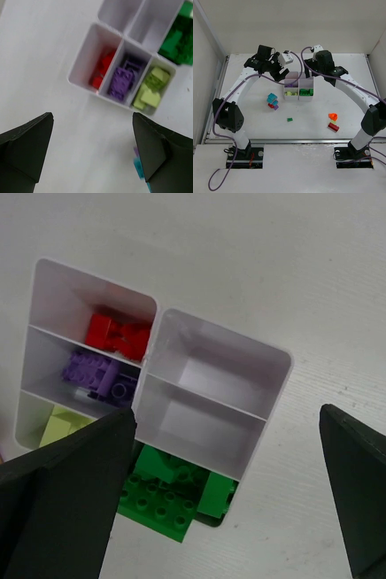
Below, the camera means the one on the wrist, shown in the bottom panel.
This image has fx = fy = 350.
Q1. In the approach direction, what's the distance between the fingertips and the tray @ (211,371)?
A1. about 15.0 centimetres

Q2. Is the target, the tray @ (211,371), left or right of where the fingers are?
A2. left

